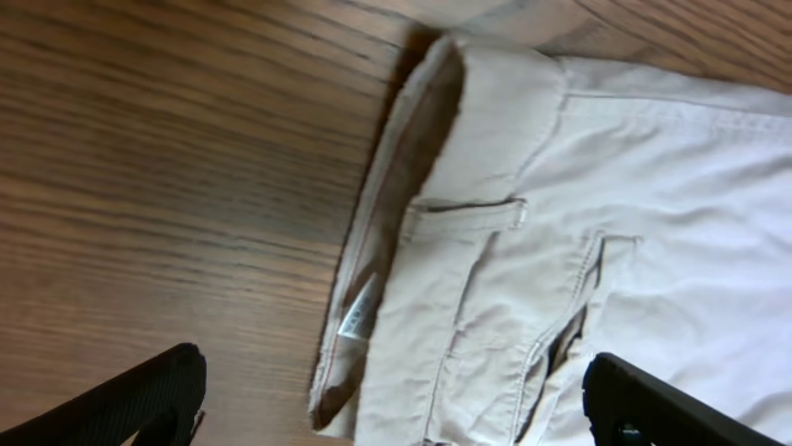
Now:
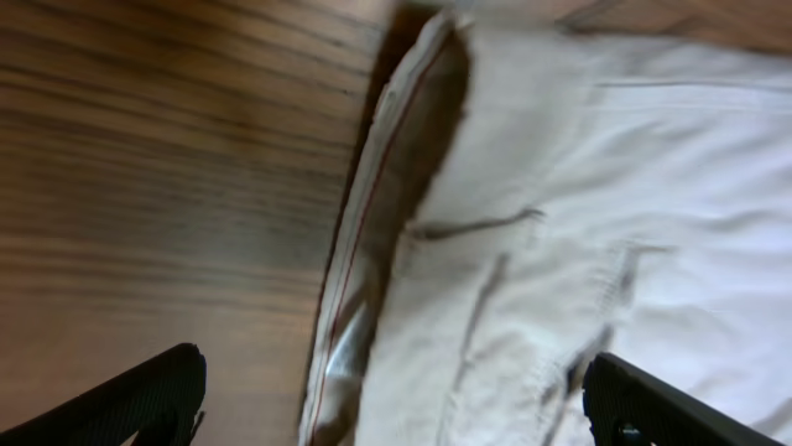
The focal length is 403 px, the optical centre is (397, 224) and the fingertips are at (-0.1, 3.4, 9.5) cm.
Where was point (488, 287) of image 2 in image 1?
[479, 263]
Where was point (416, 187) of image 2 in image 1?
[421, 174]
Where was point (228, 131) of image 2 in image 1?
[274, 124]
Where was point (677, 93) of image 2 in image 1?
[632, 105]
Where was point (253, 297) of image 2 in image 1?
[280, 266]
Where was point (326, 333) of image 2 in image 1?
[339, 302]
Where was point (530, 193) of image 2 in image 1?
[513, 182]
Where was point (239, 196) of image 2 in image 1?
[277, 177]
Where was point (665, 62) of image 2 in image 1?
[620, 80]
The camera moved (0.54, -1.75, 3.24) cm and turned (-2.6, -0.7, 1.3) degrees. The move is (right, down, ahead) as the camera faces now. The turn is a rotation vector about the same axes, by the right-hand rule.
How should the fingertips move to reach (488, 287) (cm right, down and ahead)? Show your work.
Same point in image 1: (479, 263)
Lens distortion: small
Without the rotation = (479, 263) rotated by (2.6, 0.7, -1.3) degrees = (485, 243)
Disparity in y = 243 − 287 = -44 px
Pixels from centre = 243 − 224 = 19 px
Depth = (focal length × move down − pixels from centre × move ahead) / disparity = (403 × (-1.75) − 19 × 3.24) / (-44) = (-705.25 − 61.56) / (-44) = -766.81 / (-44) = 17.4 cm
Right of the camera = (x − centre x) × depth / focal length = (488 − 397) × 17.4 / 403 = 3.9 cm
Down from the camera = (y − centre y) × depth / focal length = (287 − 224) × 17.4 / 403 = 2.7 cm
From the fingertips = (right, down, depth) − fingertips = (3.9, 2.7, 17.4) − (-0.1, 3.4, 9.5) = (4.0, -0.7, 7.9) cm
Between the fingers? no
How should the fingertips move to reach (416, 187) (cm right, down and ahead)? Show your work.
Same point in image 1: (421, 174)
Lens distortion: small
Without the rotation = (421, 174) rotated by (2.6, 0.7, -1.3) degrees = (425, 155)
Disparity in y = 155 − 187 = -32 px
Pixels from centre = 155 − 224 = -69 px
Depth = (focal length × move down − pixels from centre × move ahead) / disparity = (403 × (-1.75) − (-69) × 3.24) / (-32) = (-705.25 − (-223.56)) / (-32) = -481.69 / (-32) = 15.1 cm
Right of the camera = (x − centre x) × depth / focal length = (416 − 397) × 15.1 / 403 = 0.7 cm
Down from the camera = (y − centre y) × depth / focal length = (187 − 224) × 15.1 / 403 = -1.4 cm
From the fingertips = (right, down, depth) − fingertips = (0.7, -1.4, 15.1) − (-0.1, 3.4, 9.5) = (0.8, -4.8, 5.6) cm
Between the fingers? no
